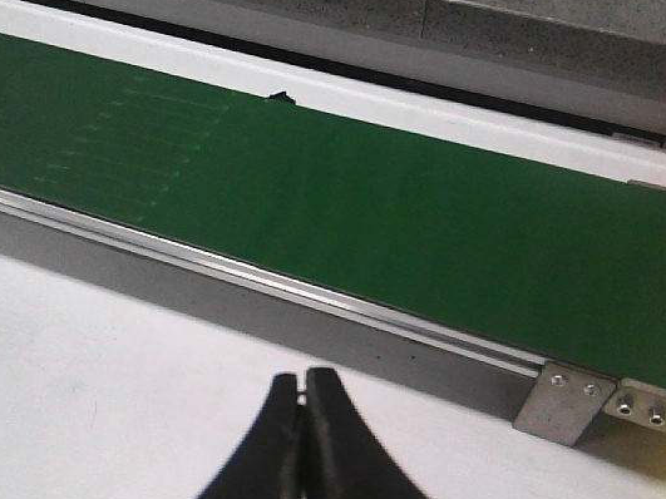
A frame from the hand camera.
camera range to the spot at x=383, y=434: 35 cm
distance camera to the spot at x=612, y=210: 39 cm
farther one between the spot at x=158, y=260 and the spot at x=468, y=80: the spot at x=468, y=80
distance between the spot at x=612, y=210 and the spot at x=383, y=434: 19 cm
true distance the spot at x=592, y=288 to the spot at x=49, y=409: 31 cm
camera-to-spot at x=326, y=351 distance: 39 cm
the spot at x=326, y=351 ↔ the spot at x=468, y=80 distance: 30 cm
